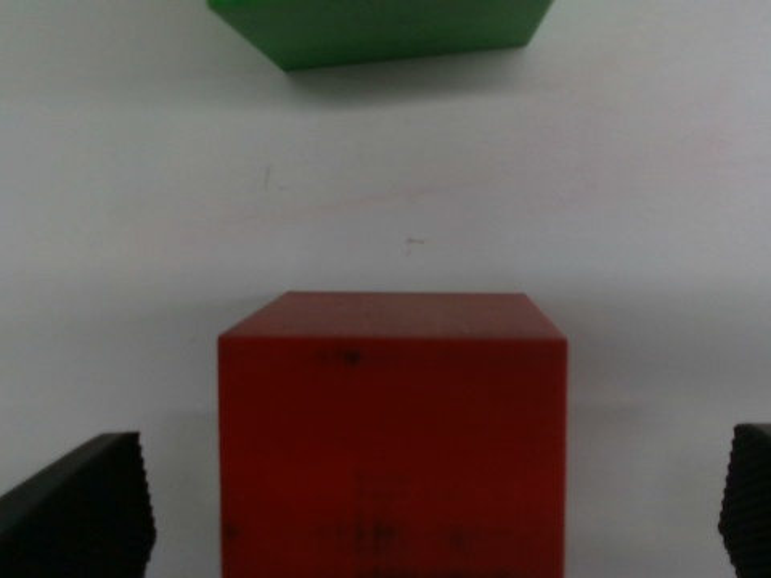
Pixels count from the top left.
in-hand camera vertical offset from the gripper axis to the red cube at (391, 434)	2 centimeters up
